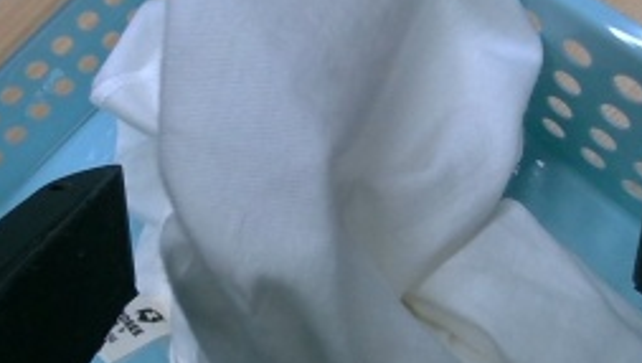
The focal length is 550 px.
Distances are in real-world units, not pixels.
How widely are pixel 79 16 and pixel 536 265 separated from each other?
0.200 m

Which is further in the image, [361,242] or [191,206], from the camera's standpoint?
[361,242]

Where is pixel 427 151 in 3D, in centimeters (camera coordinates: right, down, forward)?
(2.3, -0.7, 12.1)

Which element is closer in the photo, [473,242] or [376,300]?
[376,300]

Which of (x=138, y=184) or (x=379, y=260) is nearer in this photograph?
(x=379, y=260)

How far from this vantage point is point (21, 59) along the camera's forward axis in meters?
0.221

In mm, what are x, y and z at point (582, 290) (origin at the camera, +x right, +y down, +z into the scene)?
(56, 23, 119)

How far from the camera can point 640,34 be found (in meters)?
0.116

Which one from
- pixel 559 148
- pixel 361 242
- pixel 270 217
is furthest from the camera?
pixel 559 148

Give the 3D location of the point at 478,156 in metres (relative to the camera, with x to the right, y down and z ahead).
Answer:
(0.034, -0.006, 0.119)

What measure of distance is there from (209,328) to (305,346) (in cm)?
1.8

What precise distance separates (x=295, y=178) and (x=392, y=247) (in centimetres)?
3.6

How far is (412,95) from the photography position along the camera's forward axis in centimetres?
12.8

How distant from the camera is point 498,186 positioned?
11.9 cm

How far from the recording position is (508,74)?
131mm

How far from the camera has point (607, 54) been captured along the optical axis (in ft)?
0.406

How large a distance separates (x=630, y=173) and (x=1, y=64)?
230 millimetres

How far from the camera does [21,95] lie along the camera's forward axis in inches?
9.06

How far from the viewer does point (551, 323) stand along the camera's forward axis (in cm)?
11.4

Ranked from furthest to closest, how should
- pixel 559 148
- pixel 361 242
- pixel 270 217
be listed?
pixel 559 148 > pixel 361 242 > pixel 270 217

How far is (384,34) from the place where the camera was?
0.368 ft

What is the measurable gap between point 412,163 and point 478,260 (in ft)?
0.083

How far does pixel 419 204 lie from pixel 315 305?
3.8 cm
